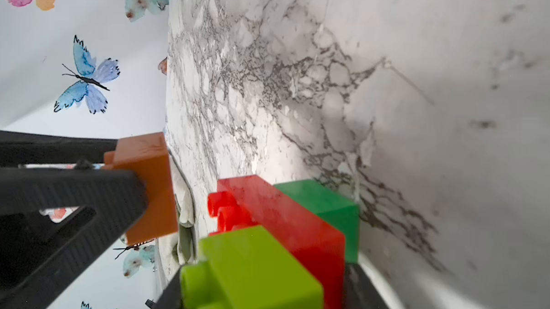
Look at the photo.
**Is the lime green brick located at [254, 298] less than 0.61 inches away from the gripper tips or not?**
No.

